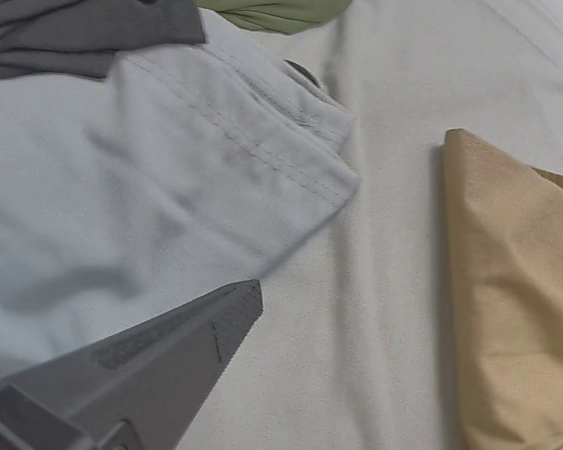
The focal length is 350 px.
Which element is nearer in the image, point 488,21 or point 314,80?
point 314,80

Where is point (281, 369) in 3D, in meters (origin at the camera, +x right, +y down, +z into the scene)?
(-0.003, 0.074, 0.185)

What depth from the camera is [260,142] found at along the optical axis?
0.191 meters

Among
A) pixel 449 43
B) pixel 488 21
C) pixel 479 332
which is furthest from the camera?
pixel 488 21

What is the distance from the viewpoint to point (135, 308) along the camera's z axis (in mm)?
162

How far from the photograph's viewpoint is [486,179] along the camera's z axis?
22.3cm

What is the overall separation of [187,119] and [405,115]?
0.166 metres

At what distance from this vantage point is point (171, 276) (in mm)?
171

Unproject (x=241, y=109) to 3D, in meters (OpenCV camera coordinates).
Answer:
(-0.024, -0.060, 0.185)

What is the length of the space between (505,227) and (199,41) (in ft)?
0.750

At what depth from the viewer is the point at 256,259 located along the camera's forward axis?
189mm

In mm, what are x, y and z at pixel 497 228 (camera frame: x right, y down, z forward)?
(143, 10, 208)

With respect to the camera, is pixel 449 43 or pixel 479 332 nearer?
pixel 479 332

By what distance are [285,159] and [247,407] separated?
0.421 feet

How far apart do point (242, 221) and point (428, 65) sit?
22.3 cm

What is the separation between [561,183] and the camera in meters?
0.275

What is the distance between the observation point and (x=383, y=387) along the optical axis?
0.195 m

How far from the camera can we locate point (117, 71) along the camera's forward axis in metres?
0.162

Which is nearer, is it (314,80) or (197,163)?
(197,163)

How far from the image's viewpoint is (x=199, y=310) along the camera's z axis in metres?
0.093

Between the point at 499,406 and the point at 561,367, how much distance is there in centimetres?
7.2

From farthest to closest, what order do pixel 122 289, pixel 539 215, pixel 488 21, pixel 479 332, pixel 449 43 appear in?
pixel 488 21 → pixel 449 43 → pixel 539 215 → pixel 479 332 → pixel 122 289

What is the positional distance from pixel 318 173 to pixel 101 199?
11.3 cm
